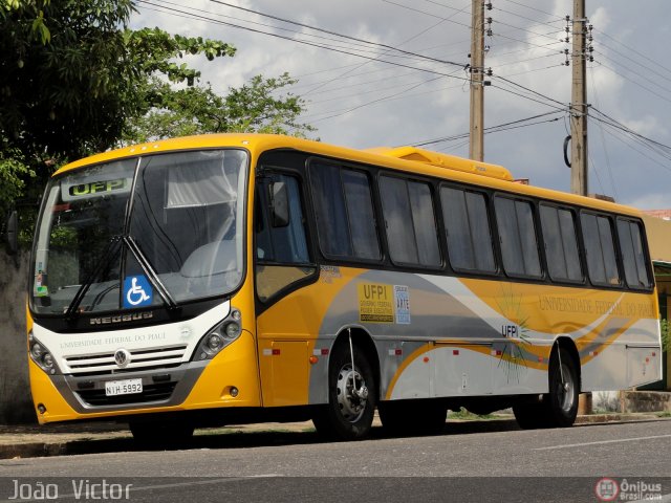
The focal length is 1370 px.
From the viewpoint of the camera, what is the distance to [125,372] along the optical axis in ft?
45.3

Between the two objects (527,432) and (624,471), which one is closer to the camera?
(624,471)

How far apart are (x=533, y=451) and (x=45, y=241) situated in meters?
6.08

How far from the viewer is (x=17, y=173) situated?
716 inches

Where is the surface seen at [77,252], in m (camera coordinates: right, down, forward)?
(-2.74, 0.01, 14.50)

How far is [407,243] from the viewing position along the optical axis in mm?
16703

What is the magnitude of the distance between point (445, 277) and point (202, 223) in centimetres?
443

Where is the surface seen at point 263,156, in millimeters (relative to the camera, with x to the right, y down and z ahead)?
(-750, -991, 14273)

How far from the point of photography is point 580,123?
33250 millimetres

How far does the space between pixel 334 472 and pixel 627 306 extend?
13.4 m

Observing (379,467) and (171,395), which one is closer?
(379,467)

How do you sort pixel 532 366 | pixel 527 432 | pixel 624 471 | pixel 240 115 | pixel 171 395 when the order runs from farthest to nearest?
pixel 240 115 → pixel 532 366 → pixel 527 432 → pixel 171 395 → pixel 624 471

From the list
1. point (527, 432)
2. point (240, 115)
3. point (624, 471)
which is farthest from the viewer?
point (240, 115)

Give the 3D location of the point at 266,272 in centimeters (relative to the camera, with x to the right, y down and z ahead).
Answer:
(-70, 22, 1392)

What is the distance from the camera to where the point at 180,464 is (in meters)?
10.7

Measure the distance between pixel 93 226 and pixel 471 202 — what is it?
5.96 meters

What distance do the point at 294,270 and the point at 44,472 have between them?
4.63 metres

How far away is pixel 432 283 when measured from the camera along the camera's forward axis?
1702cm

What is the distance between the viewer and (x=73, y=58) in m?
16.5

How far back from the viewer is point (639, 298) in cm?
2291

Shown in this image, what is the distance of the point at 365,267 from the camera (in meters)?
15.7

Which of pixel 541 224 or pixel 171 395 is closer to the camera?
pixel 171 395

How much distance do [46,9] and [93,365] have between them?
15.8 ft
